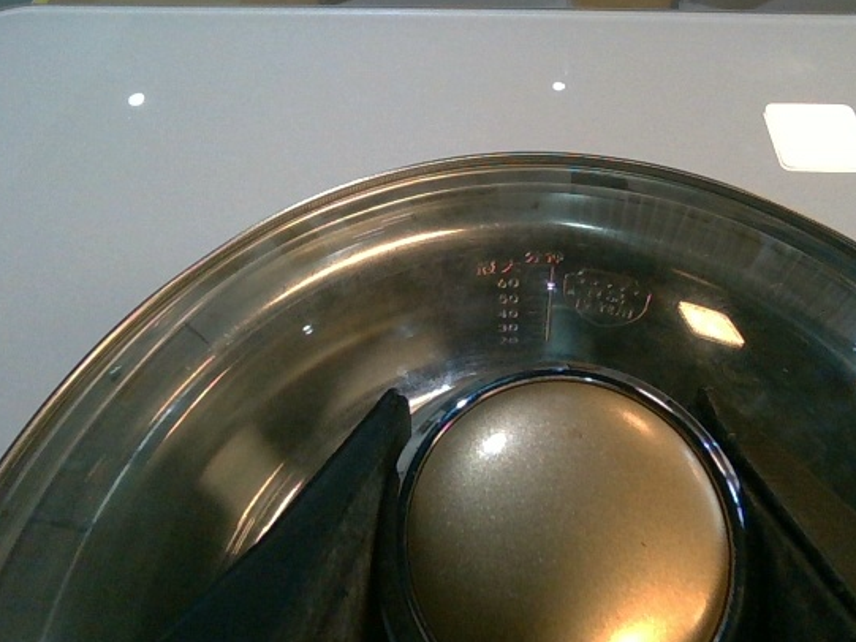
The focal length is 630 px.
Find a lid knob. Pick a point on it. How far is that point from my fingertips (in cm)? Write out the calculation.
Where the fingertips would meet: pixel (542, 410), depth ≈ 10.2 cm
Lid knob: pixel (562, 522), depth ≈ 7.6 cm
Ahead = object depth − fingertip depth = 7.6 − 10.2 = -2.6 cm
Right of the fingertips ≈ 0.0 cm
Down from the fingertips ≈ 0.8 cm
Distance = √(ahead² + right² + down²) = √((-2.6)² + 0.0² + 0.8²) = 2.7 cm
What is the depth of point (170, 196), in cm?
40.2
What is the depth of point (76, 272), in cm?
36.5
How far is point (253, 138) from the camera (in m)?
0.434
